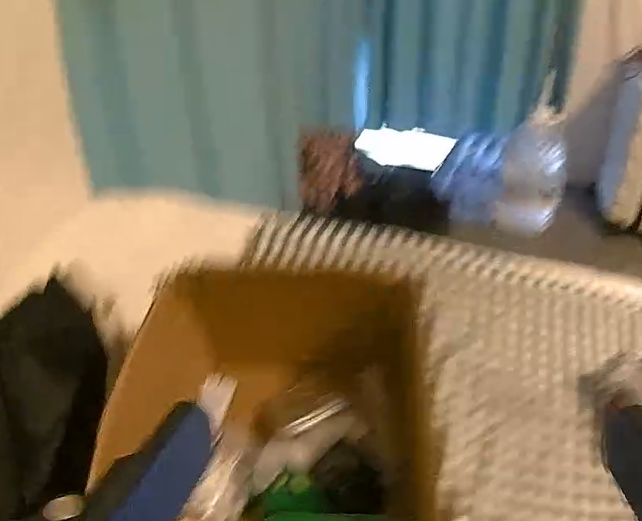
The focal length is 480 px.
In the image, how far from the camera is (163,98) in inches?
36.49

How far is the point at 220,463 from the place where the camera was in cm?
39.6

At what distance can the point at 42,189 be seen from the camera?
2.076ft

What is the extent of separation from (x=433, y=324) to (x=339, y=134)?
1.42 metres

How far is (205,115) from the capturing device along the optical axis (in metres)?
1.07

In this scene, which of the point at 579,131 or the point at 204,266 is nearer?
the point at 204,266

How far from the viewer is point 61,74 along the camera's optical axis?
0.61 m

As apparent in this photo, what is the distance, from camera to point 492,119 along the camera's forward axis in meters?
1.99

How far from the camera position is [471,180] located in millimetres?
1644

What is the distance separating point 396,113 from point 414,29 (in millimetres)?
417

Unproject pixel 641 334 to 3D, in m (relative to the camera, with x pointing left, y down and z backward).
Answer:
(-0.379, 0.090, -0.473)

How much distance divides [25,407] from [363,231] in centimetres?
46.6

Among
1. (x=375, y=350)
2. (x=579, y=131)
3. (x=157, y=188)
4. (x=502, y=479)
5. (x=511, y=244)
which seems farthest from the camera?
(x=579, y=131)

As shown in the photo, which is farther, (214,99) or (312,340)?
(214,99)

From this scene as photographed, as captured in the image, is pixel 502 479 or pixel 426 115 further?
pixel 426 115

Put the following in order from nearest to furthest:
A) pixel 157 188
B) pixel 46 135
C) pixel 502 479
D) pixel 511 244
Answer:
pixel 502 479 < pixel 46 135 < pixel 157 188 < pixel 511 244

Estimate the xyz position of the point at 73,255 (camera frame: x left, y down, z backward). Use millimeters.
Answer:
(365, -9, -634)

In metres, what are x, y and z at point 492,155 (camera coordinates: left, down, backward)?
(-0.633, -0.397, -1.676)

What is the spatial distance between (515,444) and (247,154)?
106.8 cm

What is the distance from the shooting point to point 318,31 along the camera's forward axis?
161.2 cm

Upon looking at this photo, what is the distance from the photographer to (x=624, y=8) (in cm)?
143.0

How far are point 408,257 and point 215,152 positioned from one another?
0.72 metres

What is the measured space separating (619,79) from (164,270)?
1872 mm
